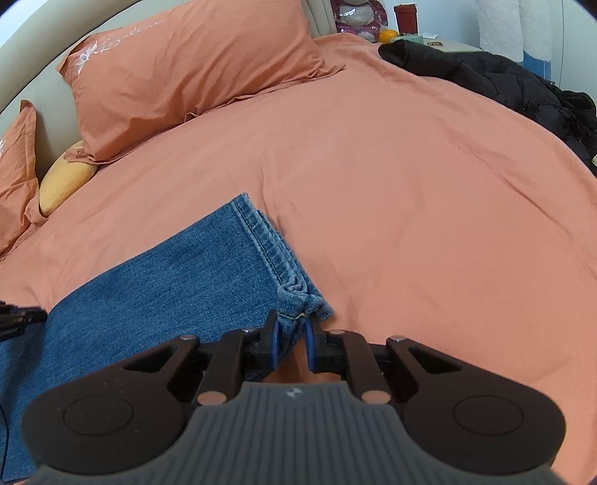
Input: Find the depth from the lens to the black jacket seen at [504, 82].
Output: It's roughly 44.0 centimeters from the lens.
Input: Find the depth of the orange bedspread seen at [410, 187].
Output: It's roughly 24.9 centimeters from the lens.
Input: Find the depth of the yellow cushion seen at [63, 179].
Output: It's roughly 50.9 centimeters from the lens.
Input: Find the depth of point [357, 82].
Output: It's roughly 46.0 centimeters from the lens.
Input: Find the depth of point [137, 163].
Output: It's roughly 46.9 centimeters from the lens.
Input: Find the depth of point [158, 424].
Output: It's roughly 4.3 centimeters from the lens.
